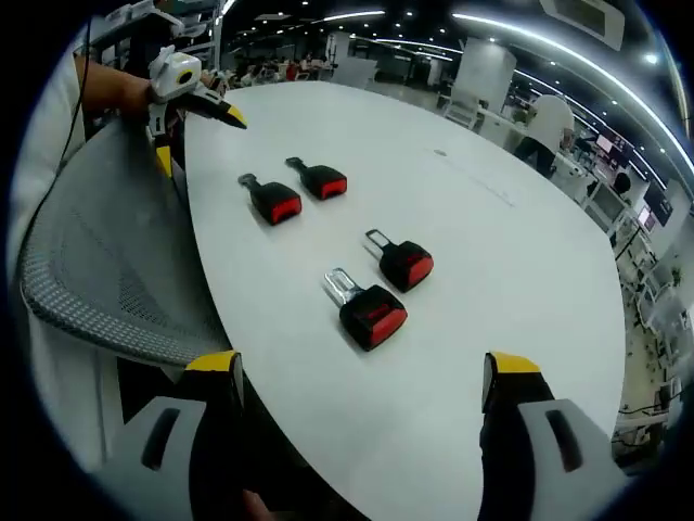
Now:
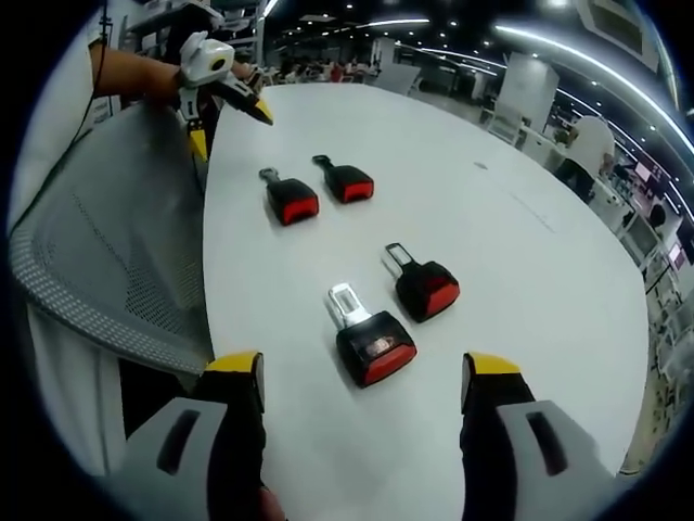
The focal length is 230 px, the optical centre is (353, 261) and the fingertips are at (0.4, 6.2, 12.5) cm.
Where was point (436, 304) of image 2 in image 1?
[415, 275]
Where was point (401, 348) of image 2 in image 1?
[395, 314]
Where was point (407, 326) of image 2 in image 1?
[396, 295]
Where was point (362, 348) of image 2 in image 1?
[364, 317]
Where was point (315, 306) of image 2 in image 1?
[312, 290]
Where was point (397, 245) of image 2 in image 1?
[375, 231]
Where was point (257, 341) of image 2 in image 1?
[265, 324]
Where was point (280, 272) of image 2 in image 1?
[275, 266]
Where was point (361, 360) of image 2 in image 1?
[365, 327]
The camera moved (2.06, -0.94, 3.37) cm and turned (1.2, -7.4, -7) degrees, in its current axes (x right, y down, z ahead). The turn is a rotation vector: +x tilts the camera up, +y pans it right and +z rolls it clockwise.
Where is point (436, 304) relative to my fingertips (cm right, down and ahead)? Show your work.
Match in image 1: (415, 275)
Lens distortion: too large to triangulate
Depth by eye ~ 20.1 cm
Right of the camera ~ 7.7 cm
Down from the camera ~ 4.0 cm
Offset = (right, down, depth) - fingertips = (7.7, 4.0, 20.1) - (0.4, 6.2, 12.5) = (7.3, -2.2, 7.6) cm
Between the fingers? no
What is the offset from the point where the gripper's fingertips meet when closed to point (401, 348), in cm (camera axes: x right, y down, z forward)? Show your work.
Match in image 1: (395, 314)
Lens distortion: too large to triangulate
Depth by eye ~ 16.3 cm
Right of the camera ~ 3.7 cm
Down from the camera ~ 6.7 cm
Offset = (right, down, depth) - fingertips = (3.7, 6.7, 16.3) - (0.4, 6.2, 12.5) = (3.3, 0.5, 3.8) cm
Between the fingers? no
